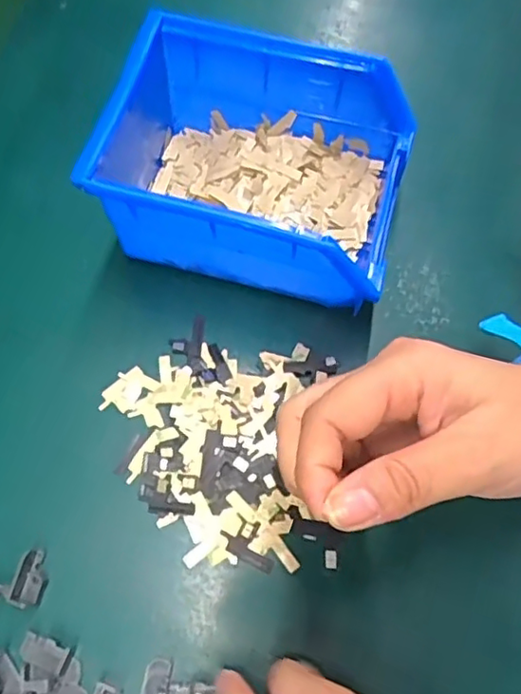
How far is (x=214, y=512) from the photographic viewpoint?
0.875ft

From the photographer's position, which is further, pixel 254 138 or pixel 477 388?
pixel 254 138

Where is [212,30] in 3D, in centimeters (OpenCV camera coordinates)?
(-2.3, -15.1, 29.0)

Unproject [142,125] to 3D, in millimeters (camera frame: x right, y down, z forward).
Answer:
(-65, -122, 336)

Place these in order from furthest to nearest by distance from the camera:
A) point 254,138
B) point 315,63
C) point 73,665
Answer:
point 254,138
point 315,63
point 73,665

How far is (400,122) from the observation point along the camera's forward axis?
1.015 feet

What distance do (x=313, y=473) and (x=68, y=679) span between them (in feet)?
0.445

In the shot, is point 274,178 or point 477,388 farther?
point 274,178

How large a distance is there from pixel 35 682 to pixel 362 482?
0.154 meters

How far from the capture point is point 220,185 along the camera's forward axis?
324 mm

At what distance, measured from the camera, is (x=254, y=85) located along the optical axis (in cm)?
31.2

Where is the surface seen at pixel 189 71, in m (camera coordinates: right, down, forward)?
(-0.037, -0.142, 0.314)

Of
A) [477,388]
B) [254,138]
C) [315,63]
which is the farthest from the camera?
[254,138]

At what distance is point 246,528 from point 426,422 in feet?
0.329

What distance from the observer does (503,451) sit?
0.198 meters

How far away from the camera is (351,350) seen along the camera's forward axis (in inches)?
12.27

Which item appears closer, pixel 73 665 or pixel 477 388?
pixel 477 388

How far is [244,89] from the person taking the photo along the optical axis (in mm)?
316

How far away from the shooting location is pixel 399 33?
410 mm

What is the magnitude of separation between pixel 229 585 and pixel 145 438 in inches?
2.96

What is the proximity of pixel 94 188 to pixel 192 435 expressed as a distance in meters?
0.116

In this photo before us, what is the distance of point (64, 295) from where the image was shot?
1.011 feet

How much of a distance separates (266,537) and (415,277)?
0.507ft
